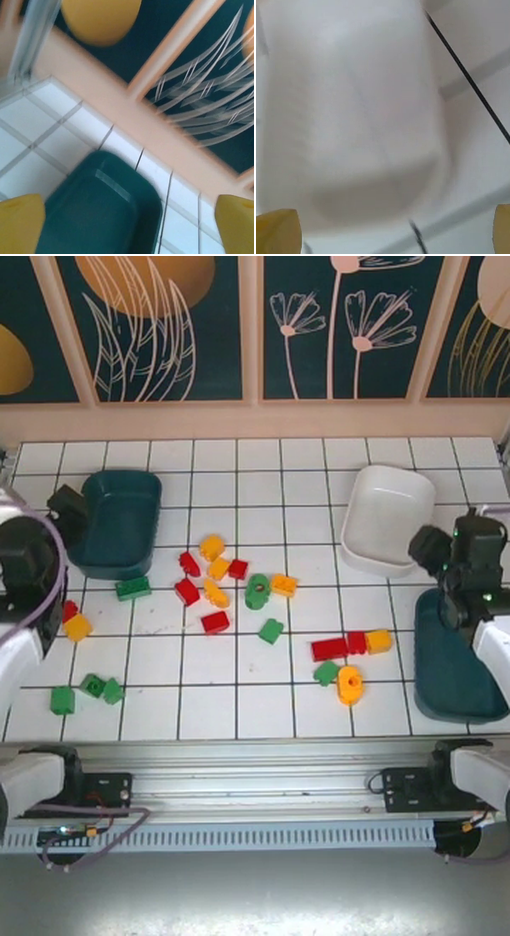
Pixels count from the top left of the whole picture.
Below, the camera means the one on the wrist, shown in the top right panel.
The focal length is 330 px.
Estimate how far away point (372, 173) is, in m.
0.298
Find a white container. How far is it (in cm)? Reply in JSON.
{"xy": [347, 108], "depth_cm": 33.8}
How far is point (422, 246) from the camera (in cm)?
25.5
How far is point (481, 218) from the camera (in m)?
0.245
